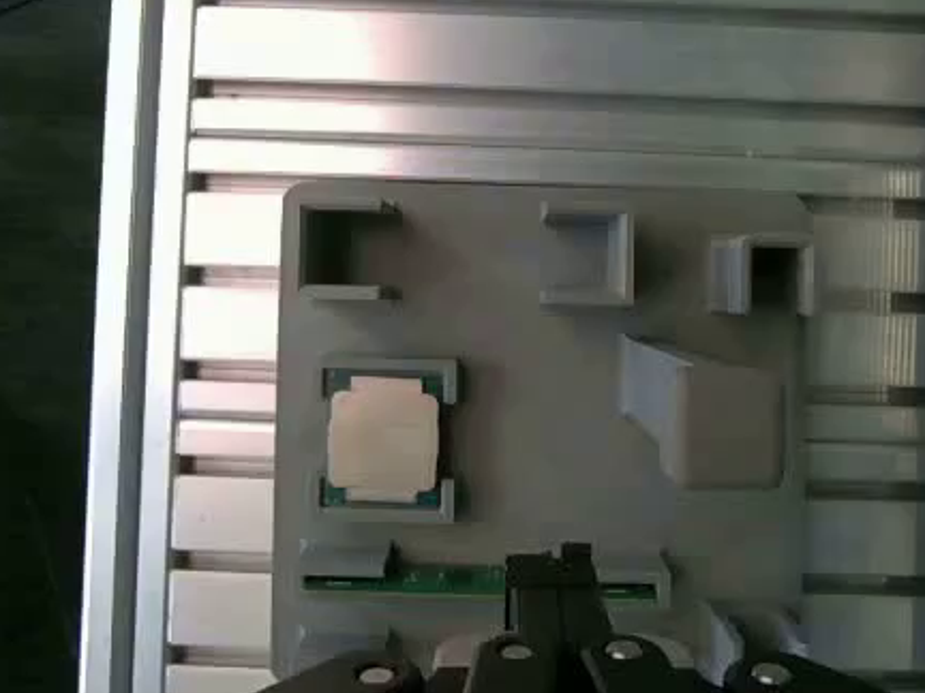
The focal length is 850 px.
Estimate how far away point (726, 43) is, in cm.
36.1
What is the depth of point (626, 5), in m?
0.363
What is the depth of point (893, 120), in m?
0.361
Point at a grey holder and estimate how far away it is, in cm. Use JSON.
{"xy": [711, 413], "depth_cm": 21.1}
